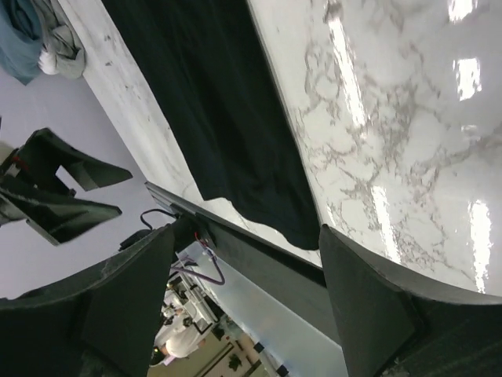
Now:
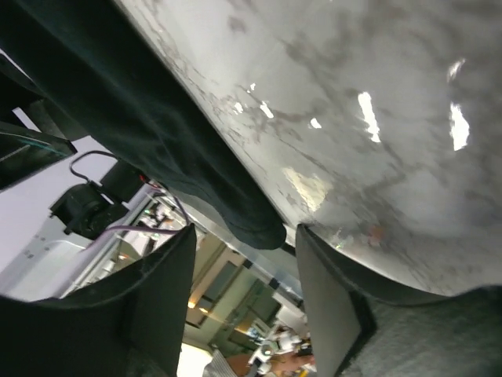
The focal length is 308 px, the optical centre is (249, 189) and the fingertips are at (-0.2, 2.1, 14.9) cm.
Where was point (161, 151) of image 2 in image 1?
[257, 188]
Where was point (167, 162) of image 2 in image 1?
[259, 194]
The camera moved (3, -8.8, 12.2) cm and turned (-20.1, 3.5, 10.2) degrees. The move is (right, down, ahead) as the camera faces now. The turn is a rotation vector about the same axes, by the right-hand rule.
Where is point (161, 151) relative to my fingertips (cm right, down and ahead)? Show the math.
Same point in image 1: (257, 188)
Lens distortion: small
With the camera's turn undone = (257, 188) rotated by (20.1, -3.5, -10.2) degrees = (228, 76)
Parallax in y = 76 - 151 = -75 px
Pixels from centre = 76 - 189 = -113 px
Depth = (focal length * move down - pixels from centre * move ahead) / parallax = (308 * (-8.8) - (-113) * 12.2) / (-75) = (-2710.4 - (-1378.6)) / (-75) = -1331.8 / (-75) = 17.8 cm
Right of the camera = (x - centre x) * depth / focal length = (161 - 249) * 17.8 / 308 = -5.1 cm
Down from the camera = (y - centre y) * depth / focal length = (151 - 189) * 17.8 / 308 = -2.2 cm
Offset = (right, down, depth) - fingertips = (-5.1, -2.2, 17.8) - (-0.2, 2.1, 14.9) = (-4.9, -4.3, 2.9) cm
Between the fingers? no
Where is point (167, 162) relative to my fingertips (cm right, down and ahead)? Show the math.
Same point in image 1: (259, 194)
Lens distortion: small
With the camera's turn undone = (259, 194) rotated by (20.1, -3.5, -10.2) degrees = (231, 82)
Parallax in y = 82 - 162 = -80 px
Pixels from centre = 82 - 189 = -107 px
Depth = (focal length * move down - pixels from centre * move ahead) / parallax = (308 * (-8.8) - (-107) * 12.2) / (-80) = (-2710.4 - (-1305.4)) / (-80) = -1405 / (-80) = 17.6 cm
Right of the camera = (x - centre x) * depth / focal length = (167 - 249) * 17.6 / 308 = -4.7 cm
Down from the camera = (y - centre y) * depth / focal length = (162 - 189) * 17.6 / 308 = -1.5 cm
Offset = (right, down, depth) - fingertips = (-4.7, -1.5, 17.6) - (-0.2, 2.1, 14.9) = (-4.5, -3.6, 2.7) cm
Between the fingers? no
